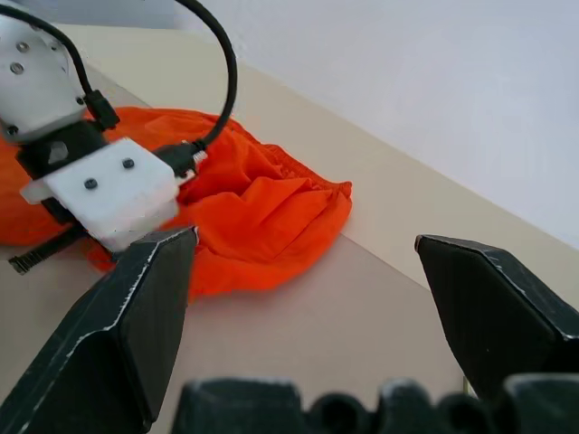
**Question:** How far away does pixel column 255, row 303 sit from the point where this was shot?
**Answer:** Around 11.6 in.

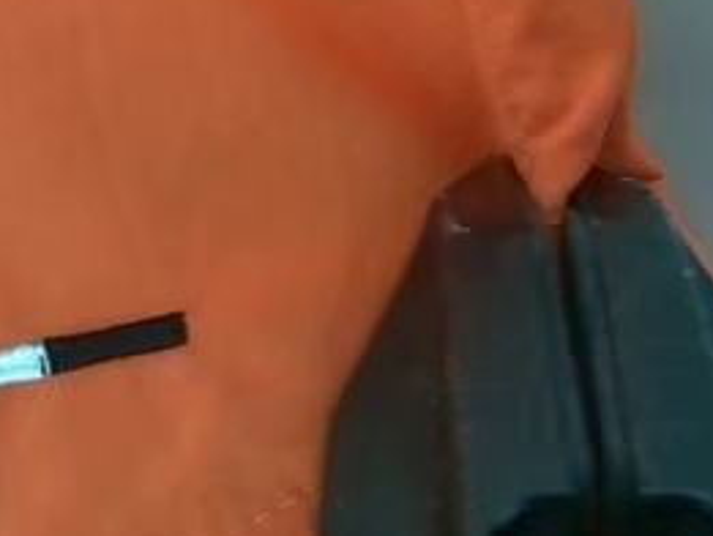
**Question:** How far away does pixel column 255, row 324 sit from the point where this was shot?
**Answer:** Around 3.7 in.

